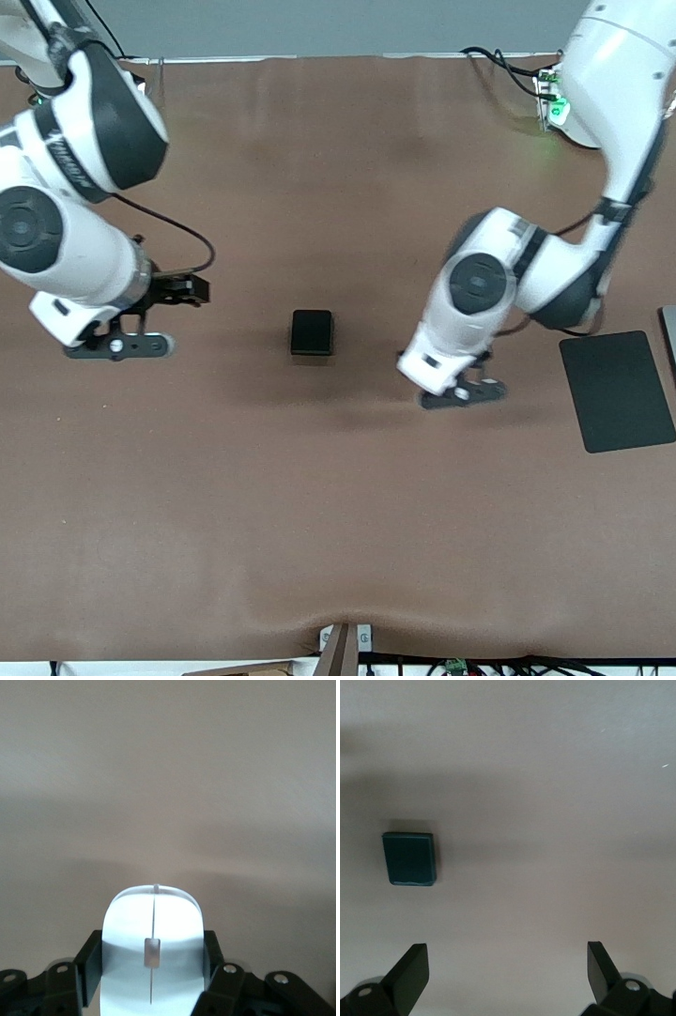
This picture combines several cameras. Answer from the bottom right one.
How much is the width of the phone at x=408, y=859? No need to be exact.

Approx. 0.07 m.

